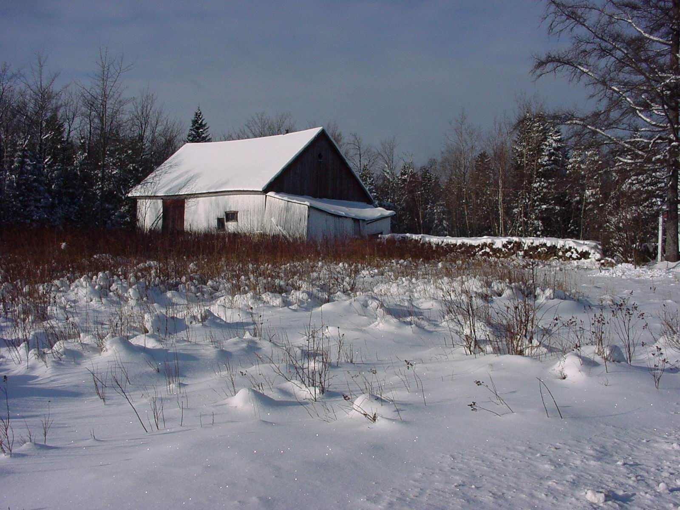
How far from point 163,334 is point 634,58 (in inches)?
667

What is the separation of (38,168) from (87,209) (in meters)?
4.37

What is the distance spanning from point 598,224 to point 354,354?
83.2 ft

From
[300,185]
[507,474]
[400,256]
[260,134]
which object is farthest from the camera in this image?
[260,134]

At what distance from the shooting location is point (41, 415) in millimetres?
3455

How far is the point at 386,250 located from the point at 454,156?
30.2 m

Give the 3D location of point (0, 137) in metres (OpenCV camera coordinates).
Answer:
(-19.37, -6.73, 27.83)

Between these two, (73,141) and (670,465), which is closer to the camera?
(670,465)

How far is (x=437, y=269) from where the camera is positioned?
11.8 m

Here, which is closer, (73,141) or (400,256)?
(400,256)

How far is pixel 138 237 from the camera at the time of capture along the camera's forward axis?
50.1 ft

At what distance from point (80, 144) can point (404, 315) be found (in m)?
35.5

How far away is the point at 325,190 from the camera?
28.4m

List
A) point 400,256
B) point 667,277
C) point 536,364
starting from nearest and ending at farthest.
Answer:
point 536,364 → point 667,277 → point 400,256

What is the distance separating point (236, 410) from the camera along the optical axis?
3.26 meters

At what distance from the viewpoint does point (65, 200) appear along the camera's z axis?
31.0 meters

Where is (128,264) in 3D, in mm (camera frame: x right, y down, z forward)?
(-4713, 204, 10867)

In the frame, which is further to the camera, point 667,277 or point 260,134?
point 260,134

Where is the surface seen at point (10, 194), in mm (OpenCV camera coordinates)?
(-17764, -3291, 26312)

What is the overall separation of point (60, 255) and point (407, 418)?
34.8ft

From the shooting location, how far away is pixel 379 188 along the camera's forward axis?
161 ft

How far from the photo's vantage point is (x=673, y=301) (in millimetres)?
7961

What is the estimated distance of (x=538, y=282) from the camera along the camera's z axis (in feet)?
29.6
